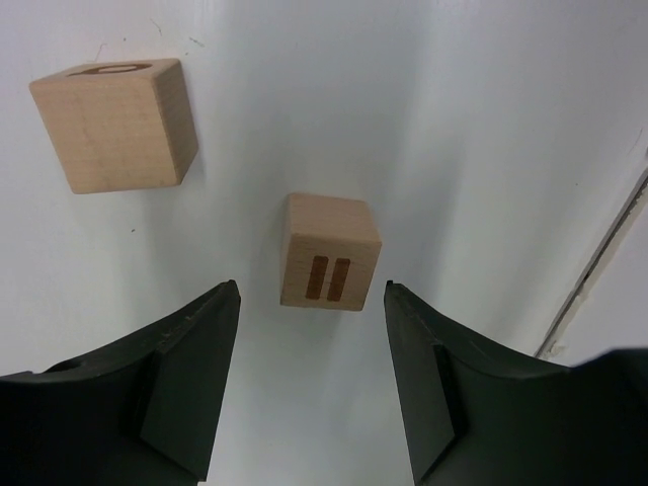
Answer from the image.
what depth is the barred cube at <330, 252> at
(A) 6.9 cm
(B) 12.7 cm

B

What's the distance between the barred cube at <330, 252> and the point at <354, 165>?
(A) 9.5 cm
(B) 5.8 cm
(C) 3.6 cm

C

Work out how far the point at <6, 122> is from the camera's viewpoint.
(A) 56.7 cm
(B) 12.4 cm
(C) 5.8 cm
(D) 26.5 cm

B

